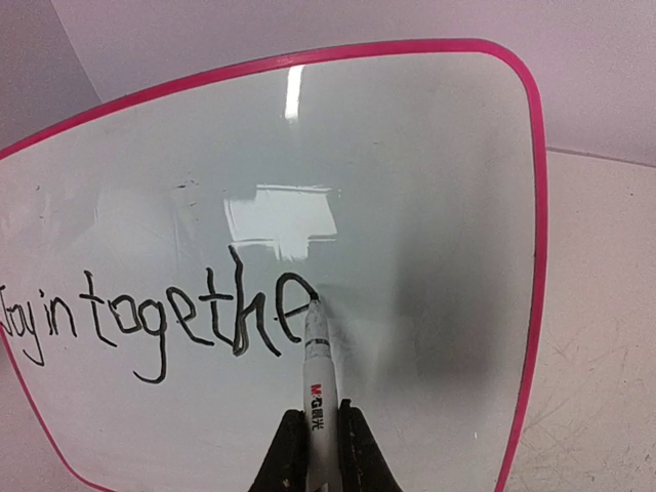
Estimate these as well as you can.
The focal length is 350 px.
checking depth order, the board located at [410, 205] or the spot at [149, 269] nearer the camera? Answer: the board located at [410, 205]
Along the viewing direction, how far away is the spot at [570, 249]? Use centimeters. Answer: 31.4 centimeters
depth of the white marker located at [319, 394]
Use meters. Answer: 0.093 meters
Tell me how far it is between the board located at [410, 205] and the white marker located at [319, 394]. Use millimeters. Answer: 79 millimeters
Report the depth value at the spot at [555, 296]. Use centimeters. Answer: 28.7 centimeters
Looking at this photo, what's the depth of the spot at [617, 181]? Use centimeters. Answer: 35.5 centimeters
